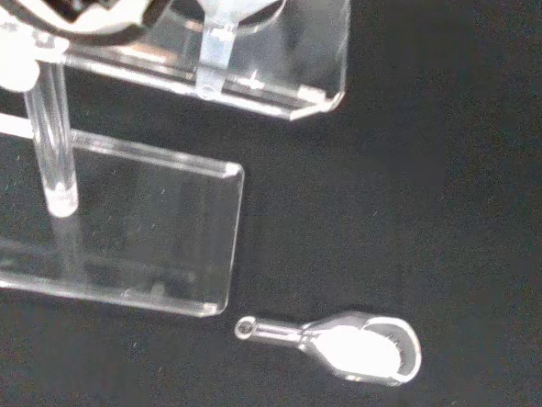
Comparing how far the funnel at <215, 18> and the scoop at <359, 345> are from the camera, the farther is the scoop.
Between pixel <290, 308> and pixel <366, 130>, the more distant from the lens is pixel <366, 130>.
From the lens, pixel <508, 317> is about 36.7 cm away.
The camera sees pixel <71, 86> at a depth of 35.8 cm.
